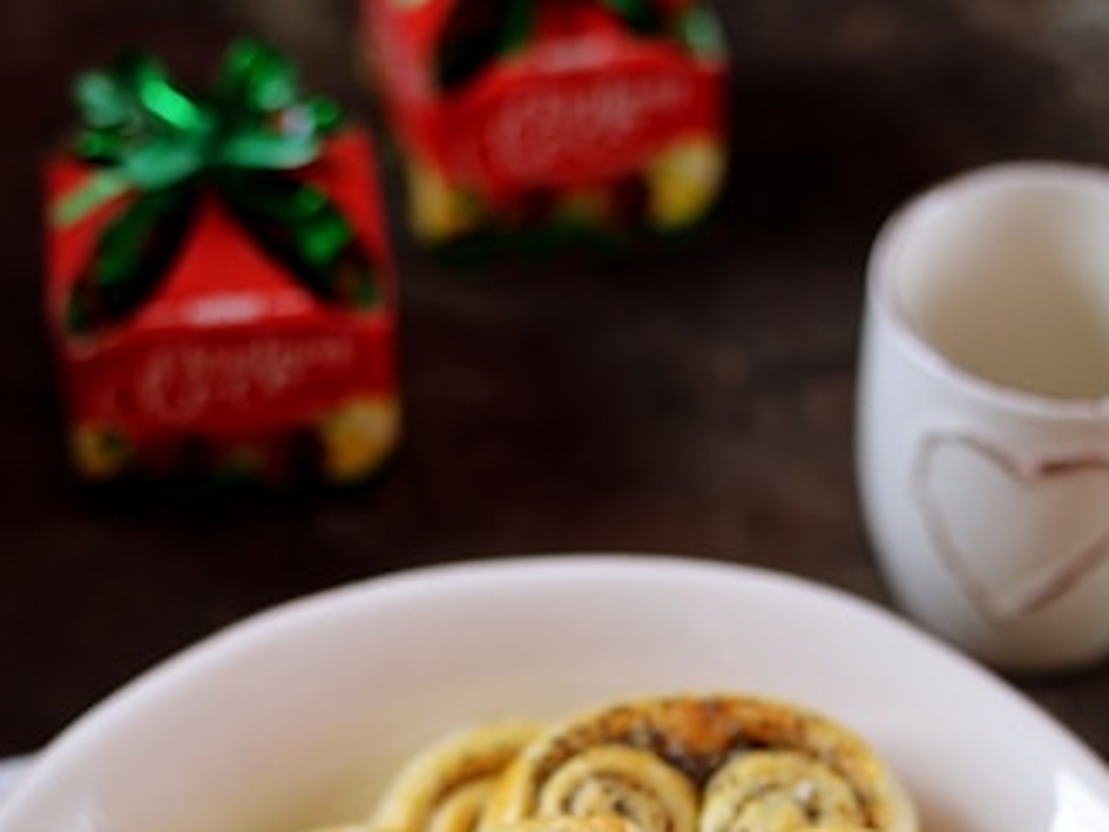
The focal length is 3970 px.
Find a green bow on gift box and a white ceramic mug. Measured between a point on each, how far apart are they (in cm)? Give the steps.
Green bow on gift box: at (194, 164), depth ≈ 80.5 cm
White ceramic mug: at (1059, 407), depth ≈ 76.8 cm
Difference in the image plane ≈ 18.0 cm
Depth difference = 80.5 − 76.8 = 3.7 cm
Distance = √(difference in the image plane² + depth difference²) = √(18.0² + 3.7²) = 18.4 cm
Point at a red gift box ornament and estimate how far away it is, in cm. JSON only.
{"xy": [221, 279], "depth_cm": 81.0}
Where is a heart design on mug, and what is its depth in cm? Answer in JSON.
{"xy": [1019, 519], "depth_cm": 78.7}
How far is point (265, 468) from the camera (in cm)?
83.9
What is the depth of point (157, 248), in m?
0.808
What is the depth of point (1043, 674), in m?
0.826
